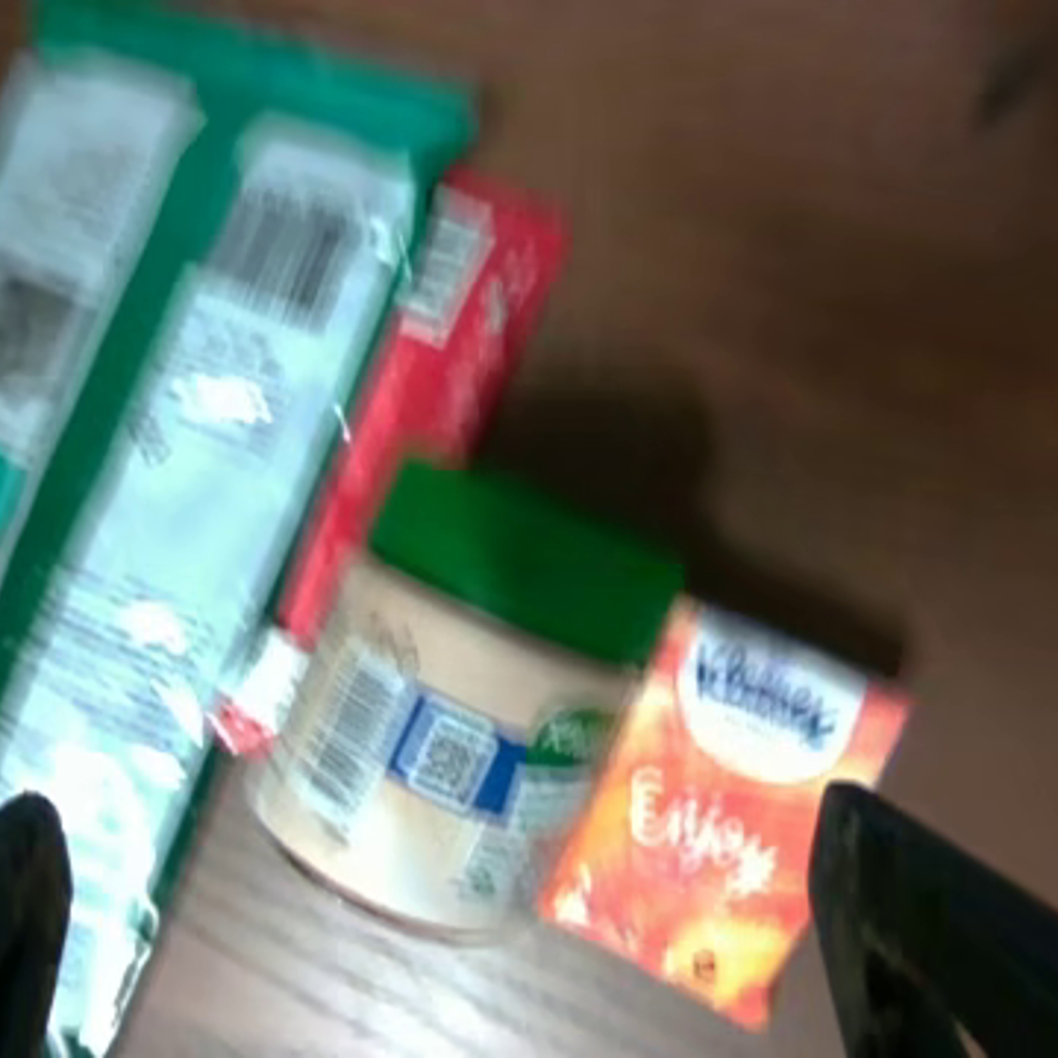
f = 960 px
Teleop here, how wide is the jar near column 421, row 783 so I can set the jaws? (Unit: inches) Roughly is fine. 2in
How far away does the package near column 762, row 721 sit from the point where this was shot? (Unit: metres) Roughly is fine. 0.19m
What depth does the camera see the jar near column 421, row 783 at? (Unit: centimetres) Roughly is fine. 18cm
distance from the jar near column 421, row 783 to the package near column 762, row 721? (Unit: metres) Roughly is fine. 0.07m
